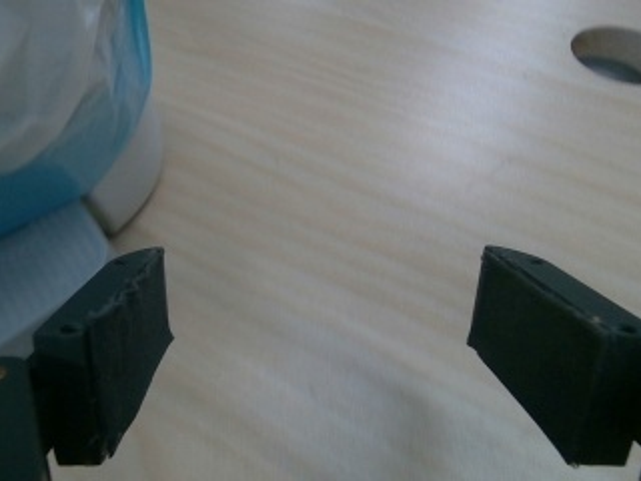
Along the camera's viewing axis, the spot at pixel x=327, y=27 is 24.0 cm out.
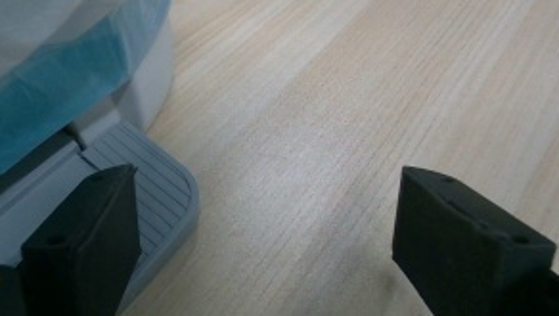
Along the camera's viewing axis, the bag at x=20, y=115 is 8.8 cm out.
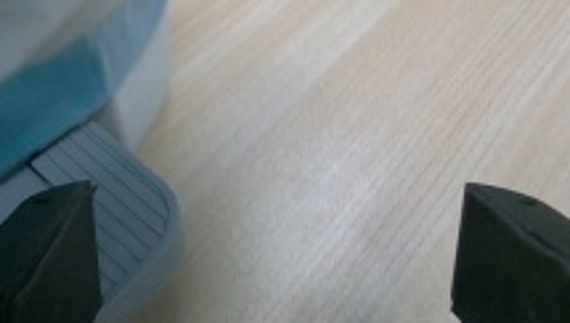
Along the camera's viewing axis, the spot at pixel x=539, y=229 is 8.1 cm out.
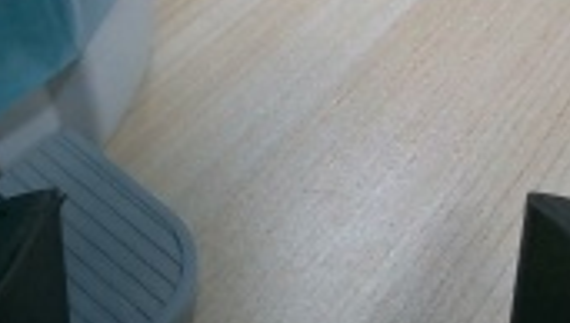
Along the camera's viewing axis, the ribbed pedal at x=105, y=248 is 11.4 cm out.
